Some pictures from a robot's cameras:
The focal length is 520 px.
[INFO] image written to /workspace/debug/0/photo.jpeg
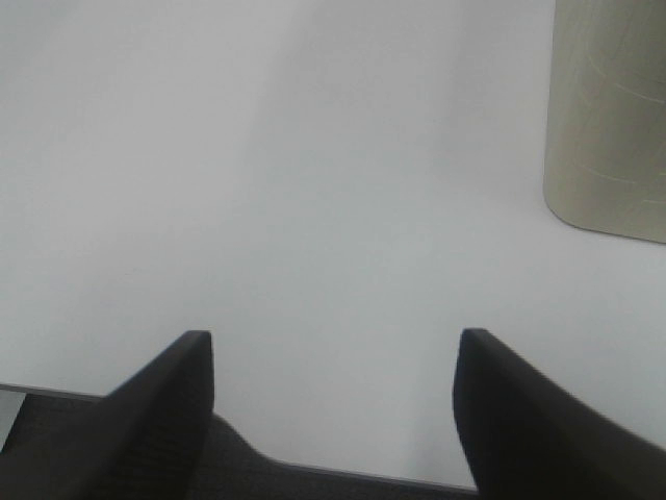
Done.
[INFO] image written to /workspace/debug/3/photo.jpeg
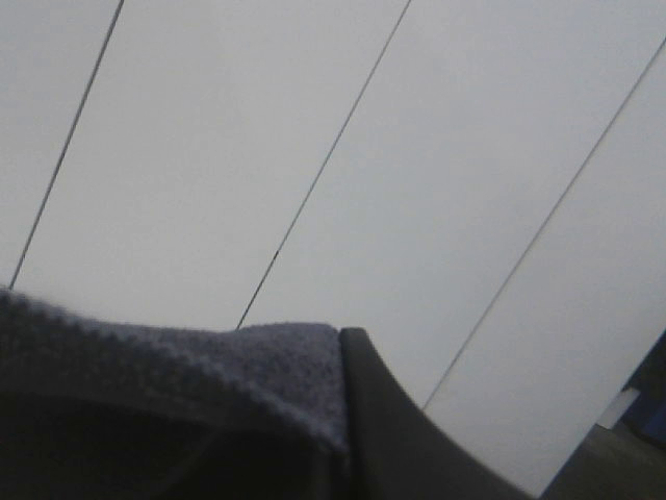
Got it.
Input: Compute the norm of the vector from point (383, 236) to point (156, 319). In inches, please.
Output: about 16.3 inches
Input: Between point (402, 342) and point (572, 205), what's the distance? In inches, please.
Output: about 15.3 inches
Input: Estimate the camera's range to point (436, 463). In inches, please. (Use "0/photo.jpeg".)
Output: about 12.1 inches
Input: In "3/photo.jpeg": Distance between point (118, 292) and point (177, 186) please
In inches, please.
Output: about 9.0 inches
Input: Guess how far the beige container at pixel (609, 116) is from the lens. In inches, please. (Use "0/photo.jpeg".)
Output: about 11.2 inches
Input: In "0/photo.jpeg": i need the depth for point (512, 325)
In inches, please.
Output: about 13.8 inches
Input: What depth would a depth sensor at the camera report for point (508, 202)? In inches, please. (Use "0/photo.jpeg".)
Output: about 15.9 inches
